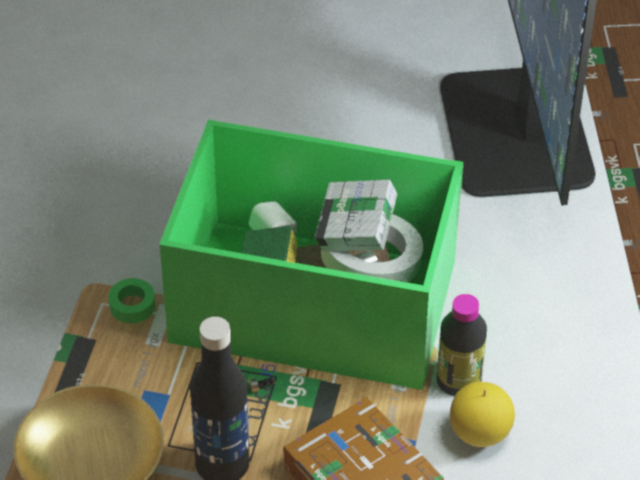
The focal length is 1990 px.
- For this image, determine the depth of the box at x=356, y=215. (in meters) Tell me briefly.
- Around 2.23 m.
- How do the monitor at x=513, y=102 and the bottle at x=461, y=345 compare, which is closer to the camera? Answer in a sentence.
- The bottle is in front.
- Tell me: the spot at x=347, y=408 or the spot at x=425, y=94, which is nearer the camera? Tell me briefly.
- Looks like the spot at x=347, y=408.
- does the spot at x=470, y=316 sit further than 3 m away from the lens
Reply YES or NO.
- NO
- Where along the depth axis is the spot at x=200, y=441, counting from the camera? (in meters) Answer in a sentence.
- That's 2.12 m.
